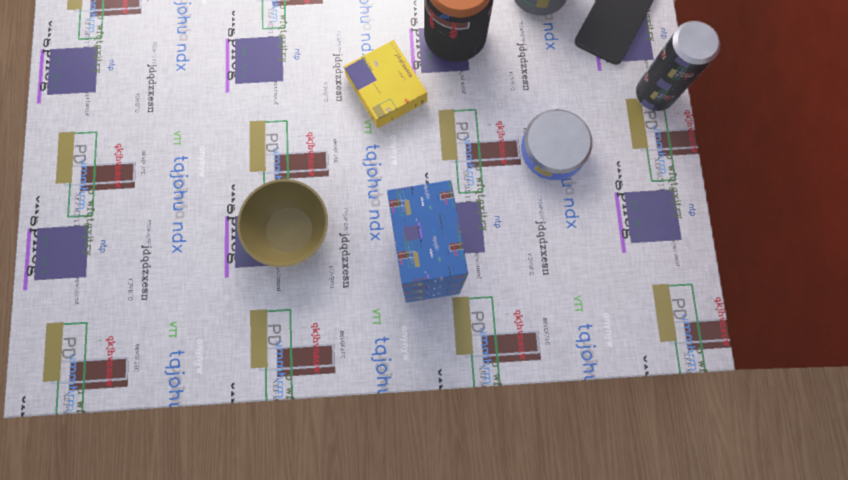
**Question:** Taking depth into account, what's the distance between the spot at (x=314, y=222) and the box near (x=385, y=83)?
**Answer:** Around 198 mm

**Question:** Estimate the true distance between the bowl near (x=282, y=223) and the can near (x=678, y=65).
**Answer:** Around 502 mm

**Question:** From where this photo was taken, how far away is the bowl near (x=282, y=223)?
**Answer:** Around 787 mm

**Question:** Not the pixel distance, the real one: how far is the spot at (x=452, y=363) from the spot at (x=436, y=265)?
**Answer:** Around 181 mm

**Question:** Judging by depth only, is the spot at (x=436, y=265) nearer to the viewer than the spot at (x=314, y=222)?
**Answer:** Yes

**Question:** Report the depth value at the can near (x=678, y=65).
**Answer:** Around 712 mm

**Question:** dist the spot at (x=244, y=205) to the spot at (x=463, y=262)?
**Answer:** Around 292 mm

